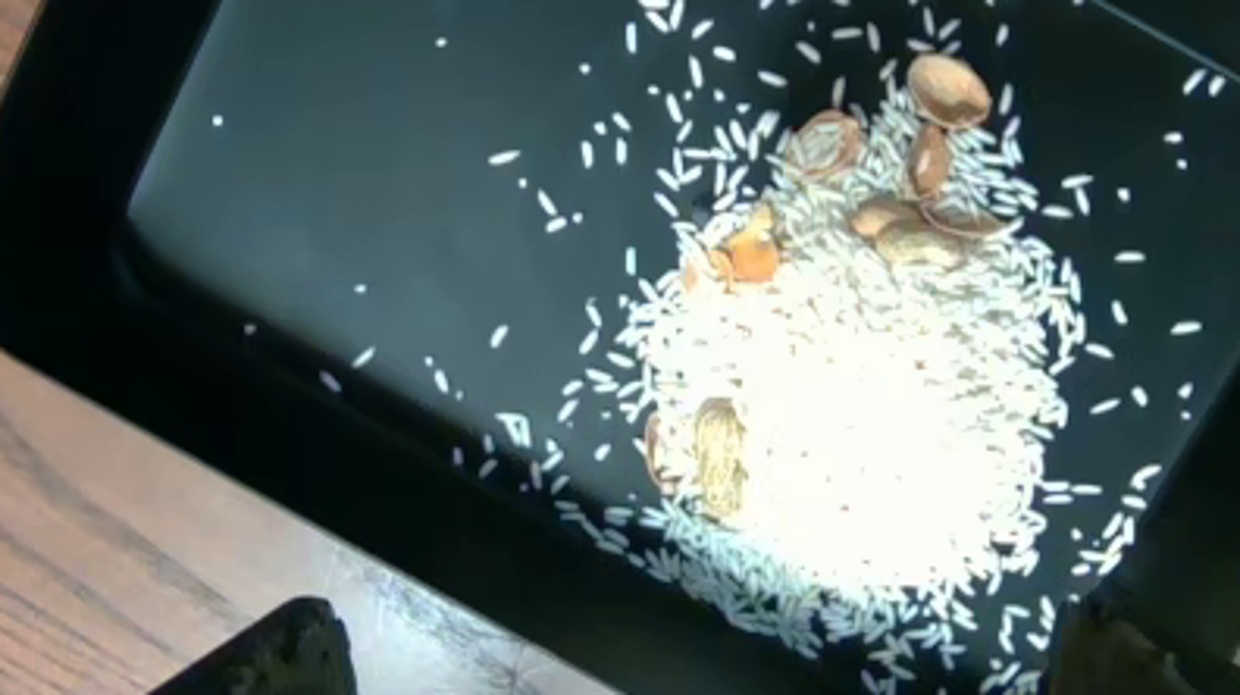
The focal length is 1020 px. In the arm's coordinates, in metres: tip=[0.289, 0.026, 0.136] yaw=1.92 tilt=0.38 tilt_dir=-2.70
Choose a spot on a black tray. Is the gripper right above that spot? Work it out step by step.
Black tray: at (167, 239)
Going straight down, the gripper lands at: (710, 388)
Error right in the picture ≈ -0.132 m
Error up in the picture ≈ 0.032 m
Picture right, in the arm's axes = (cos(yaw), sin(yaw)) = (cos(1.92), sin(1.92)) = (-0.342, 0.940)
Picture up, in the arm's axes = (-sin(yaw), cos(yaw)) = (-0.940, -0.342)
Move = error right × picture right + error up × picture up = -0.132 × (-0.342, 0.940) + 0.032 × (-0.940, -0.342) = (0.015, -0.135) m
Goal = tip + move = (0.289, 0.026) + (0.015, -0.135) = (0.304, -0.109) m
Length of the move = √(0.015² + (-0.135)²) = 0.136 m
Lined up (within 0.02 m)? 0.136 ≥ 0.02, so no
